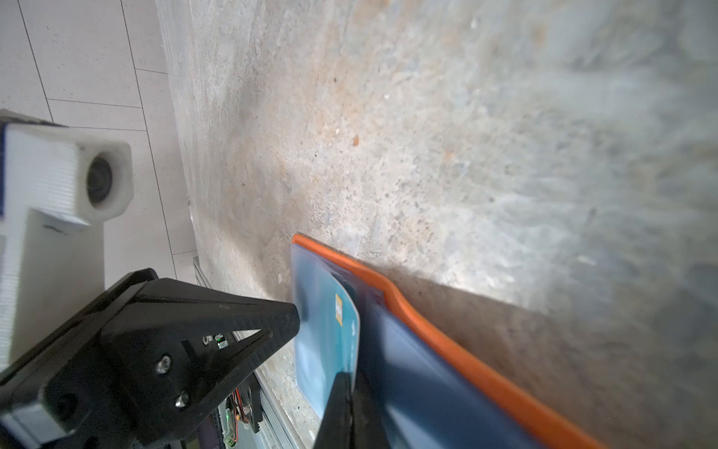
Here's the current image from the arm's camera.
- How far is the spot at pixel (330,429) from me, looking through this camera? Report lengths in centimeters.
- About 6.3 centimeters from the camera.
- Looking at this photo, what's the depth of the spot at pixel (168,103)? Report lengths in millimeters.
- The depth is 489 millimeters.
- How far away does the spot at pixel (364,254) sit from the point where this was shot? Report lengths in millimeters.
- About 103 millimeters.
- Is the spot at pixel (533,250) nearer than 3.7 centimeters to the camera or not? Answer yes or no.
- no
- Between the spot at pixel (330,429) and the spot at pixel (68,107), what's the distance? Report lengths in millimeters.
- About 640 millimeters apart.
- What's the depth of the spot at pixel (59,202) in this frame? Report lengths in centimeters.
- About 8.8 centimeters from the camera.
